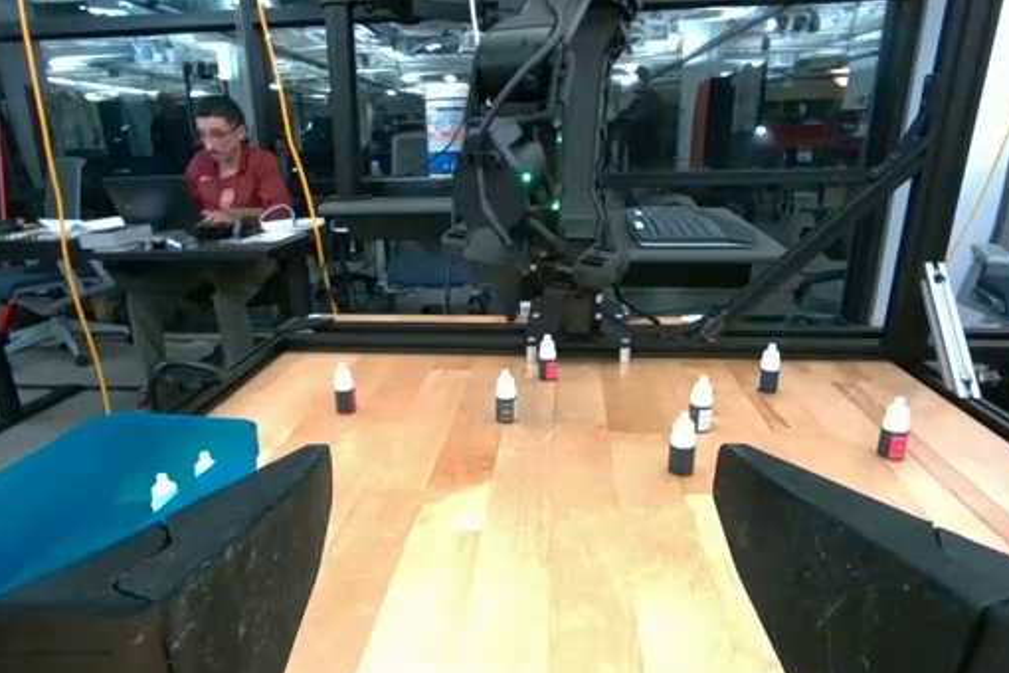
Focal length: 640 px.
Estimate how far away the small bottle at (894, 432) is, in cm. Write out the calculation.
Physical size ≈ 5.0 cm
Edges: (890, 460), (900, 397)
Size in pixels = √((900 - 890)² + (460 - 397)²) = 64 px
Depth = focal length · physical size / size in pixels = 640 · 5.0 / 64 = 50.0 cm
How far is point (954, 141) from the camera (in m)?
0.62
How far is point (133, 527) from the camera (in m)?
0.43
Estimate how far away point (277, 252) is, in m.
1.99
